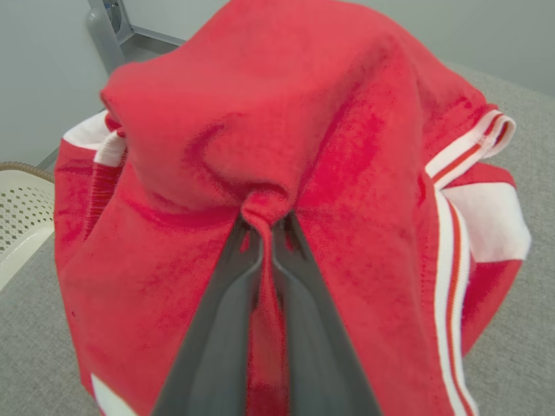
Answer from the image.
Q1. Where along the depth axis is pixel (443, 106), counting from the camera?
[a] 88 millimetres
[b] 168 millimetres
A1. b

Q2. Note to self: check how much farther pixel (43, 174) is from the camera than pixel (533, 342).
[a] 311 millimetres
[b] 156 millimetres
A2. a

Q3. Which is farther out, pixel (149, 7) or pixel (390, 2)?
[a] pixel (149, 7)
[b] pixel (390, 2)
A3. a

